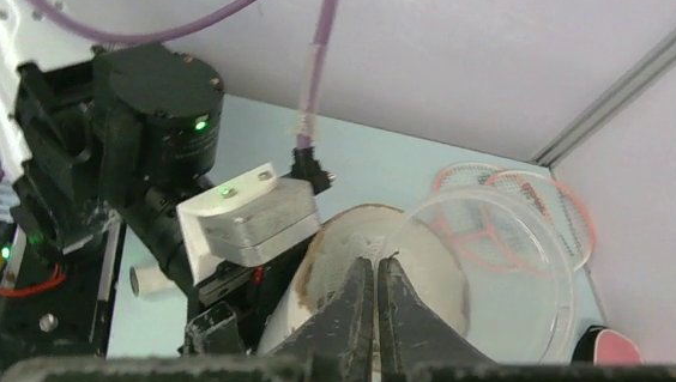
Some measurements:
Range to point (19, 183)? A rough figure will do.
Roughly 17 inches.
I'd like the distance from the camera to point (197, 125). A rough figure will do.
Roughly 11 inches.
Ranking point (90, 111) and point (543, 175) by distance from the camera, which comes out farther?
Point (543, 175).
what depth is point (183, 151) at
A rough figure will do.
Roughly 11 inches.
What distance is point (675, 328) from the camera at? A rough figure will do.
Roughly 28 inches.
What depth does the camera see point (551, 119) at? A rough figure will do.
Roughly 36 inches.
How far is point (551, 119) to point (197, 125)? A rough figure will do.
Roughly 31 inches.
